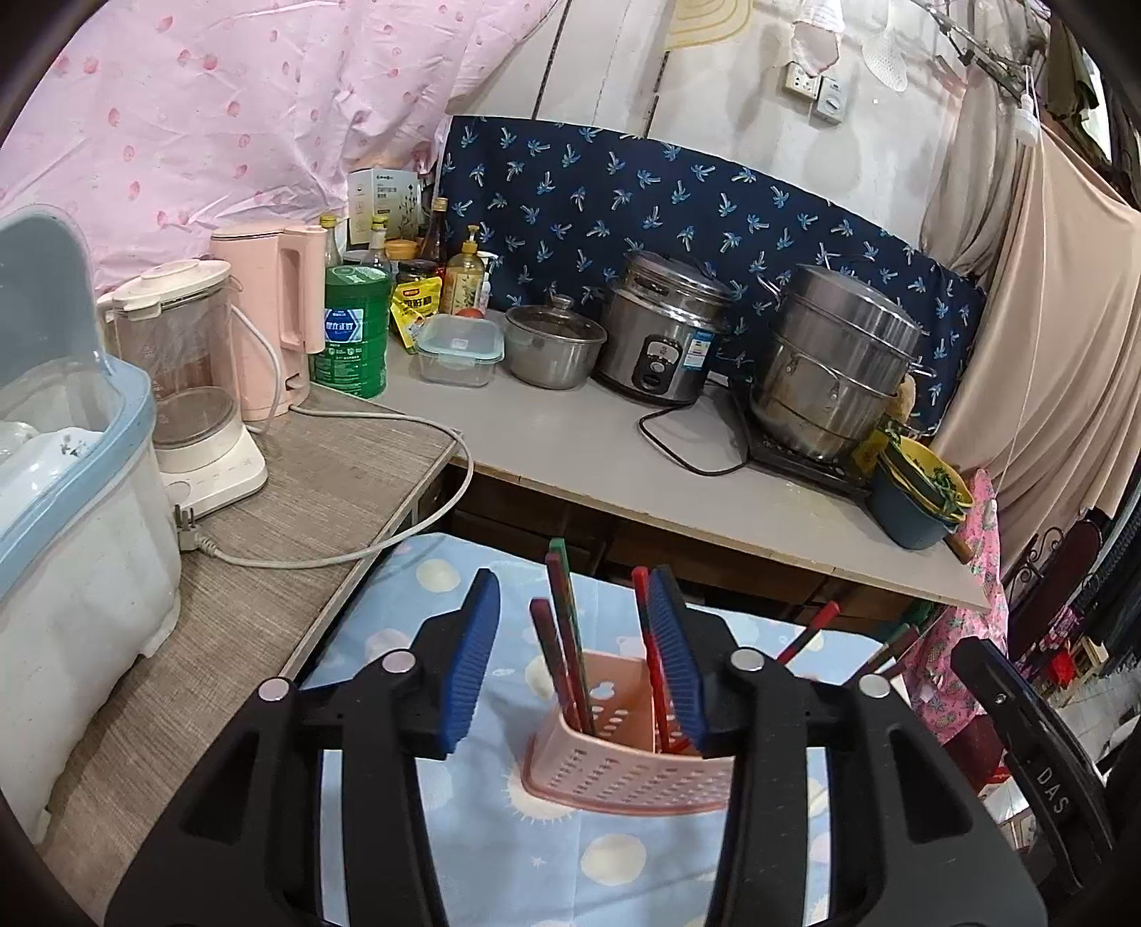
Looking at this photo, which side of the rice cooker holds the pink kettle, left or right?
left
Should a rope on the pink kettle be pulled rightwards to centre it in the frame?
yes
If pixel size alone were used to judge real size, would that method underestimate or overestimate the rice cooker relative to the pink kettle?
underestimate
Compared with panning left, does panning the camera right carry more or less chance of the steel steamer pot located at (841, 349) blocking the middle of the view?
more
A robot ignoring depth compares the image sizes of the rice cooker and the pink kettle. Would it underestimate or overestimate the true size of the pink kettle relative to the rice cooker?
overestimate
